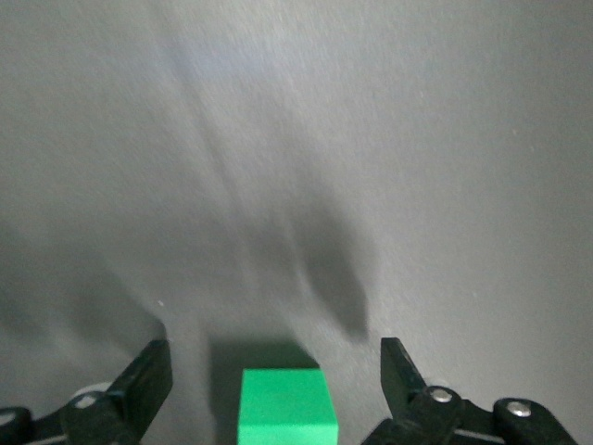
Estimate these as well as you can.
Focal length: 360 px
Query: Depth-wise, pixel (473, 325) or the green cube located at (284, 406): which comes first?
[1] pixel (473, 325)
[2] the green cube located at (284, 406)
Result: 2
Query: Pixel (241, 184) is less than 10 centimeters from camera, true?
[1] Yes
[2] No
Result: 2
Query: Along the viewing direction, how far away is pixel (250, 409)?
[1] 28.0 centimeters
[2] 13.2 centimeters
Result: 2
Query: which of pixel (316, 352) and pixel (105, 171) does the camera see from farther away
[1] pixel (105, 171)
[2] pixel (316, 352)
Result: 2
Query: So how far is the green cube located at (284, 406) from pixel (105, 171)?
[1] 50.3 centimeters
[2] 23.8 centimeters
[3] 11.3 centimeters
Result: 3
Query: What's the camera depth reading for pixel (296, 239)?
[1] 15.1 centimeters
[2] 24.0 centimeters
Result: 1
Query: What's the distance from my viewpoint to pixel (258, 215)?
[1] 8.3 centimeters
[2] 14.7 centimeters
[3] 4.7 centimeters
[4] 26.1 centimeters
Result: 2
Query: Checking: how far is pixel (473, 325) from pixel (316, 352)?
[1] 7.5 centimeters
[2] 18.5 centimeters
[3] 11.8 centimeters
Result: 1
